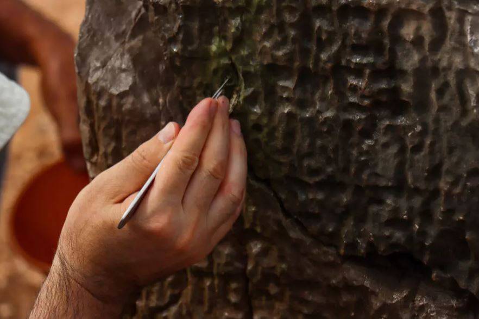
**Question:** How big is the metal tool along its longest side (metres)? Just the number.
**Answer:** 0.145

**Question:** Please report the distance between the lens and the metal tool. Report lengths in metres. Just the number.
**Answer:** 0.846

